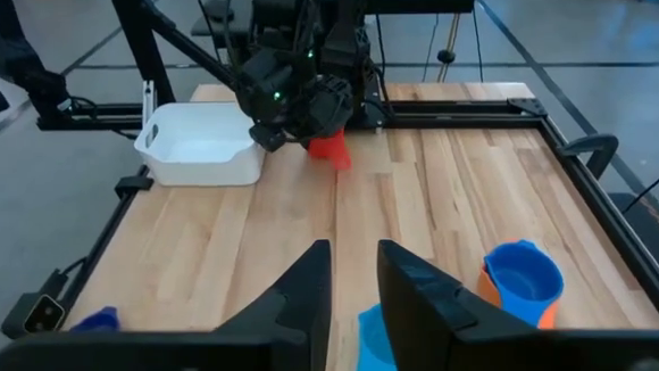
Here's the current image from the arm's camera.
Looking at the point at [448, 145] and the point at [88, 154], the camera sits closer to the point at [448, 145].
The depth at the point at [182, 153] is 657 mm.
Measured point to point, the point at [88, 154] and the point at [59, 310] are 1979 mm apart.
The point at [110, 304] and the point at [73, 186] sit about 1781 mm from each other.
